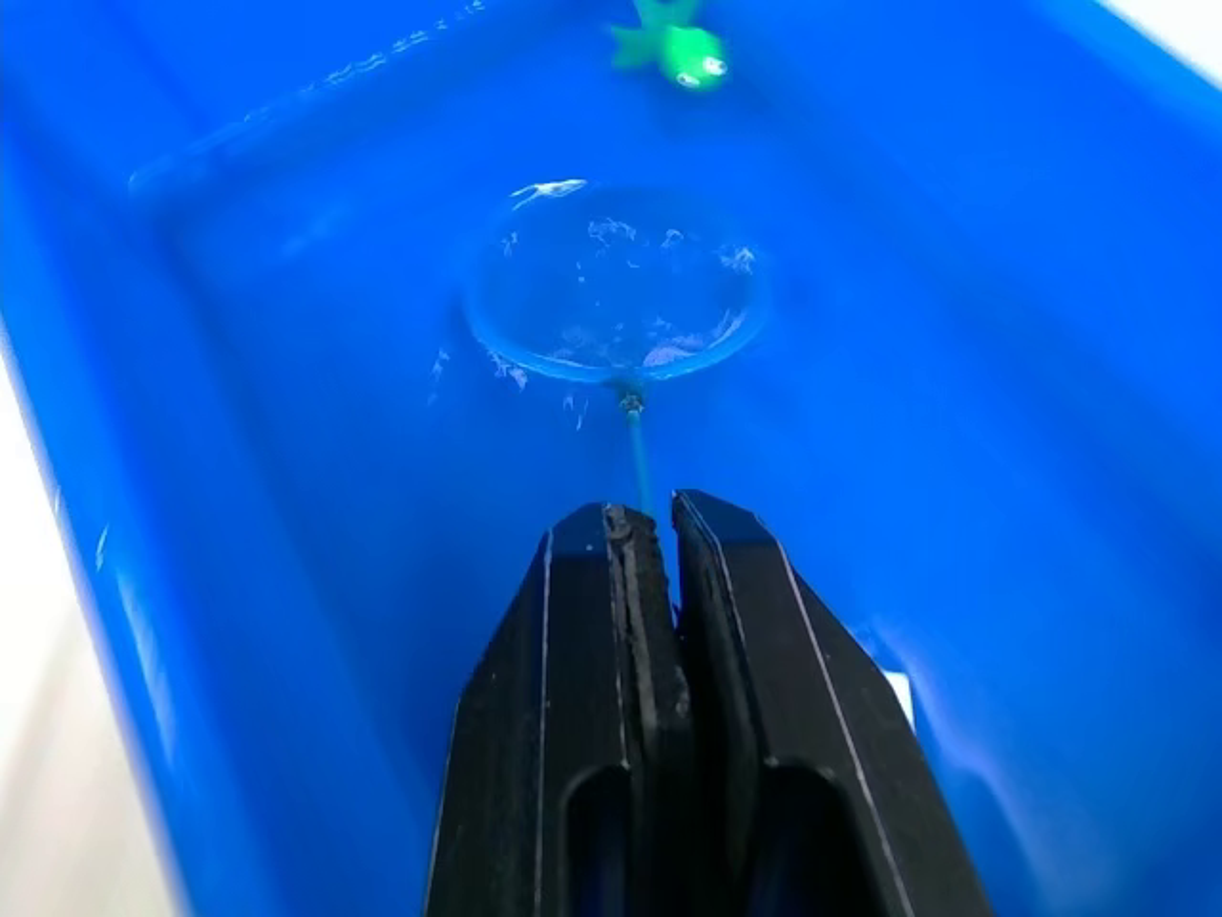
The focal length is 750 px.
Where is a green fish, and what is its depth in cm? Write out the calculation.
Position in the image: (690, 56)
Edges: (619, 45), (720, 45)
Span in pixels = 720 - 619 = 101 px
True span: about 2.7 cm
Distance from the camera = focal length * true span / span in pixels = 750 * 2.7 / 101 = 20.0 cm
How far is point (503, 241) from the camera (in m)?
0.168
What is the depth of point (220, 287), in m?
0.181
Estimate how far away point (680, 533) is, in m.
0.082
